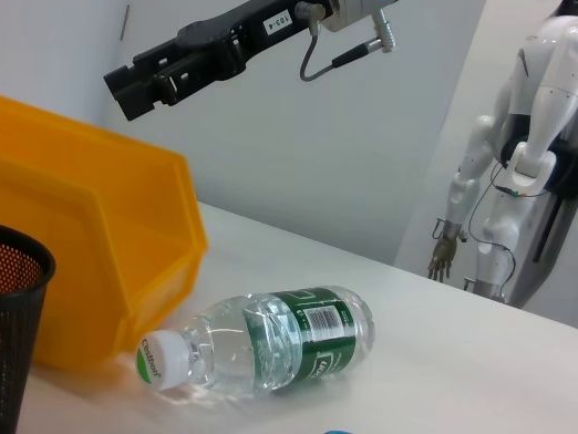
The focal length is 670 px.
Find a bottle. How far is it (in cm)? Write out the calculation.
Location: (257, 342)
Edge pixels: (250, 294), (260, 392)
Apparent span = √((260 - 250)² + (392 - 294)²) = 99 px
True span ≈ 6.0 cm
Distance from the camera = focal length · true span / apparent span = 670 · 6.0 / 99 = 40.6 cm
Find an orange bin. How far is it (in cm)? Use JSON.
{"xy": [20, 165], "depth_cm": 37.2}
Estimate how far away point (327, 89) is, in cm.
81.1
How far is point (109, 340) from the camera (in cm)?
37.3
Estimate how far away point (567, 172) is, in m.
1.816
